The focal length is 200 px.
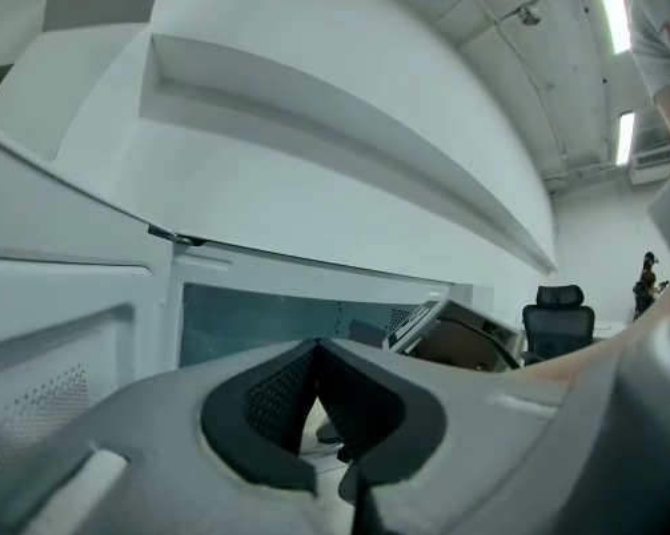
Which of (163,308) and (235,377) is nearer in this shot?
(235,377)

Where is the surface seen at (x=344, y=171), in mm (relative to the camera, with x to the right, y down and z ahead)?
(33, -309, 596)

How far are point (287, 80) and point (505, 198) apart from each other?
126.6 cm

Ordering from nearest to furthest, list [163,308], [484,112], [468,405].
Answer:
[468,405] < [163,308] < [484,112]

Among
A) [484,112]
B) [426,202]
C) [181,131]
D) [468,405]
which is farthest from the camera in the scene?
[484,112]

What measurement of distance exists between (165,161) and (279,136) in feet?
1.031

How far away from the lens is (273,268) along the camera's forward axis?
0.154m

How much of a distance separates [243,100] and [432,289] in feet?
2.191

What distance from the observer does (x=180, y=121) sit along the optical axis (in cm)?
35.3

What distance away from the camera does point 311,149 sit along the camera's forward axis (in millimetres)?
538

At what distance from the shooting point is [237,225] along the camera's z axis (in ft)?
1.461

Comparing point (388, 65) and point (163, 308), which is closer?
point (163, 308)

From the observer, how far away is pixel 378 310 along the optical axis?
1.148 feet

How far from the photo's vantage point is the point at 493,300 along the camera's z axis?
295mm

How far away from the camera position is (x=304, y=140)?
0.527 meters

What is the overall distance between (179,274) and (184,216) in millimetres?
376

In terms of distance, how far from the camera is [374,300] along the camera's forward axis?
0.207 metres

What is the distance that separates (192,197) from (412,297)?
0.497 meters

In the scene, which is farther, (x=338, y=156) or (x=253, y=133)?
(x=338, y=156)

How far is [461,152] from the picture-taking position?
26.91 inches

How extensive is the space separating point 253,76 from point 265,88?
49 millimetres

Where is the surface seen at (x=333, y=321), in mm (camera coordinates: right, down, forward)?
(-3, 128, 471)

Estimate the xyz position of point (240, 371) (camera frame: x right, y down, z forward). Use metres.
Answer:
(-0.037, 0.043, 0.073)
